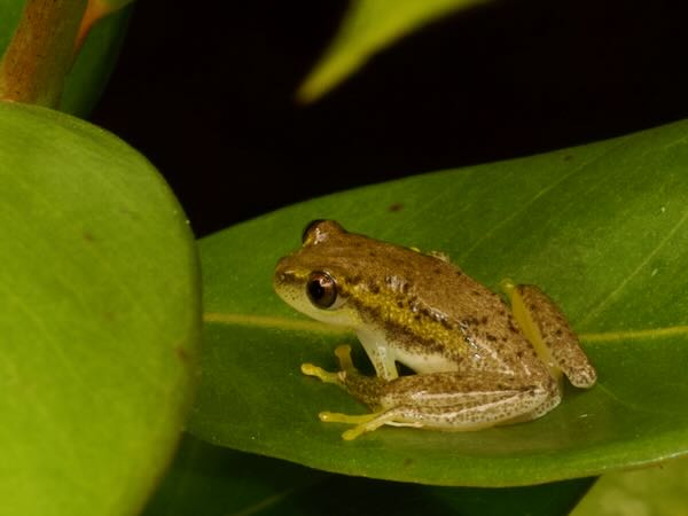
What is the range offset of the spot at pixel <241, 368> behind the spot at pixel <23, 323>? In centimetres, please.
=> 2.7 centimetres.
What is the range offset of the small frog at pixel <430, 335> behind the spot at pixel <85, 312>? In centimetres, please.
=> 4.0 centimetres.
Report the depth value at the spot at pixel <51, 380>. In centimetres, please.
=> 8.7 centimetres.
